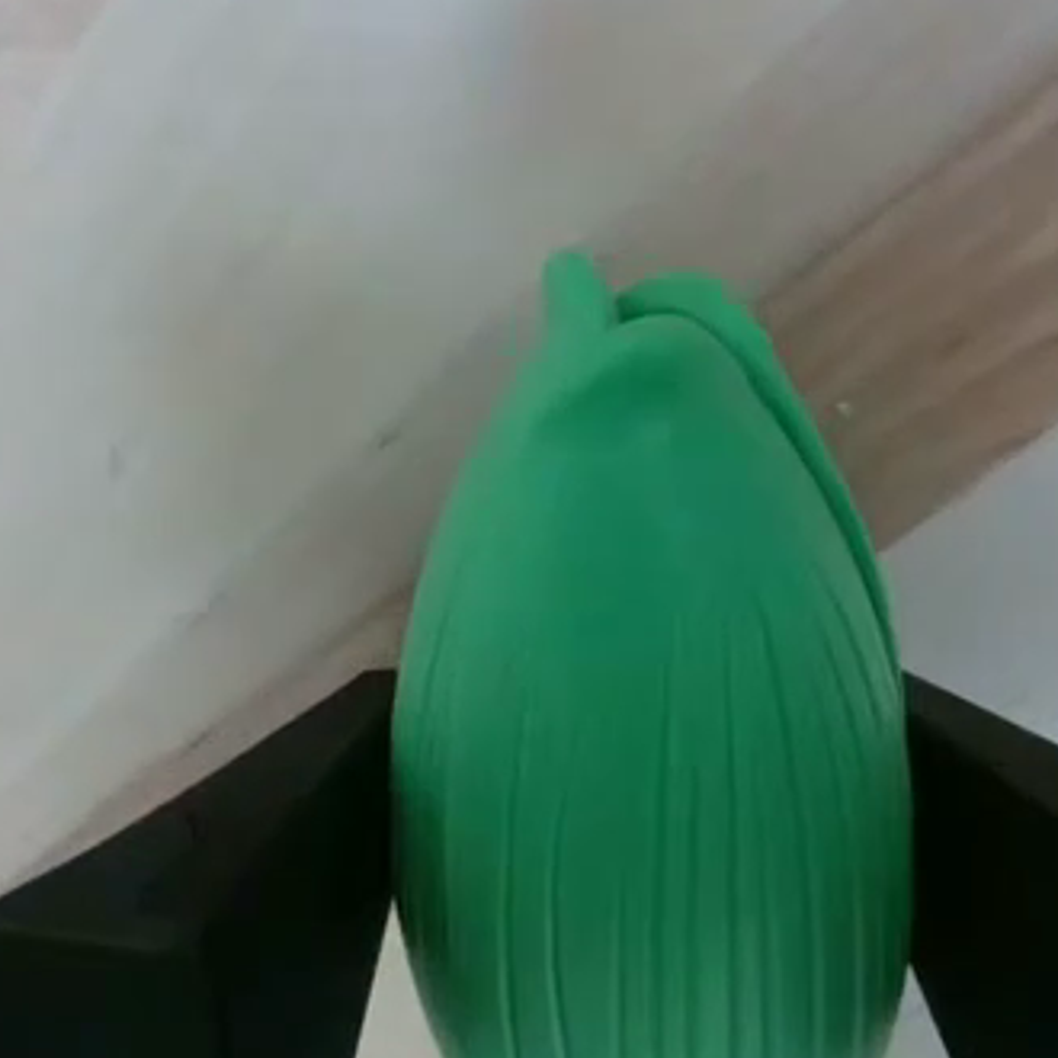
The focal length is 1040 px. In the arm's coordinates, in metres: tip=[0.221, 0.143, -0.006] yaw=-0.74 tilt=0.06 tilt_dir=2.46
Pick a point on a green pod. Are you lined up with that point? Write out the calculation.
Green pod: at (655, 761)
Going straight down, the gripper lands at: (622, 715)
Offset right in the picture ~ 0.001 m
Offset up in the picture ~ 0.016 m, after correcting for the viewing angle (in raw pixels, the point is below the landing spot)
Picture right, in the arm's axes = (cos(yaw), sin(yaw)) = (cos(-0.74), sin(-0.74)) = (0.738, -0.674)
Picture up, in the arm's axes = (-sin(yaw), cos(yaw)) = (0.674, 0.738)
Move = offset right * picture right + offset up * picture up = 0.001 * (0.738, -0.674) + 0.016 * (0.674, 0.738) = (0.012, 0.011) m
New position = tip + move = (0.221, 0.143) + (0.012, 0.011) = (0.233, 0.154) m
Distance to move = sqrt(0.012**2 + 0.011**2) = 0.016 m
Lined up (within 0.02 m)? 0.016 < 0.02, so yes
